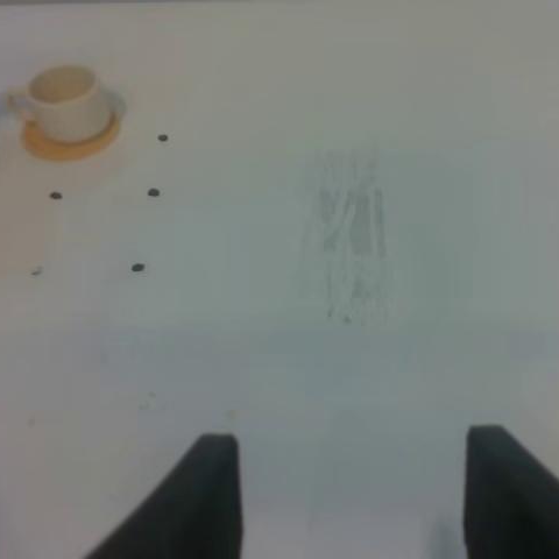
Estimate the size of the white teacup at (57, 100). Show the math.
Actual span: about 5.9 cm
Endpoints: (43, 71), (78, 141)
Span in pixels = sqrt((78 - 43)^2 + (141 - 71)^2) = 78 px
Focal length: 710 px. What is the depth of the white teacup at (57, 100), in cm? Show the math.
Depth = focal length * actual span / span in pixels = 710 * 5.9 / 78 = 53.7 cm
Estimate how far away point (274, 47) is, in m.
0.625
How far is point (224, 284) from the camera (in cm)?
45.2
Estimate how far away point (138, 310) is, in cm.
44.1
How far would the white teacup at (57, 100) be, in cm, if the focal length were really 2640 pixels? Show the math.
Depth = focal length * actual span / span in pixels = 2640 * 5.9 / 78 = 199.7 cm
